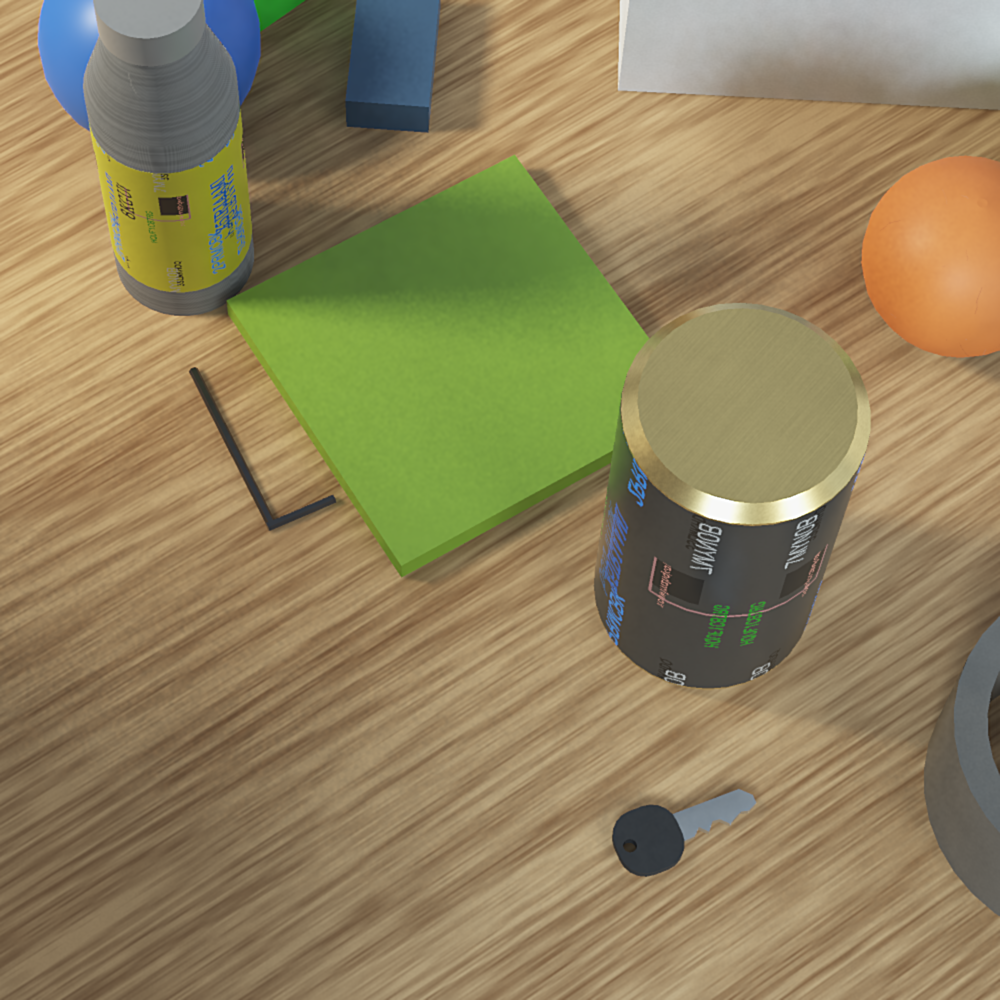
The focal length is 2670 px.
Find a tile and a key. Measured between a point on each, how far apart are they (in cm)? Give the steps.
Tile: at (449, 361), depth ≈ 83.1 cm
Key: at (671, 830), depth ≈ 77.1 cm
Offset across the image ≈ 15.3 cm
Depth offset = 83.1 - 77.1 = 6.0 cm
Total distance = sqrt(offset across the image^2 + depth offset^2) = sqrt(15.3^2 + 6.0^2) = 16.4 cm
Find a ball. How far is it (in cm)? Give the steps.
Location: (939, 257)
Opposite edges: (931, 162), (931, 351)
Span in the image = 351 - 162 = 189 px
Physical span ≈ 5.8 cm
Distance from the camera = focal length * physical span / span in the image = 2670 * 5.8 / 189 = 81.9 cm
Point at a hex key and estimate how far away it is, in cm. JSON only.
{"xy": [244, 467], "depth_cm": 81.9}
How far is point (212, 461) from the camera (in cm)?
82.3
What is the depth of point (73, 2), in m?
0.82
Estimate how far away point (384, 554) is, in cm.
81.1
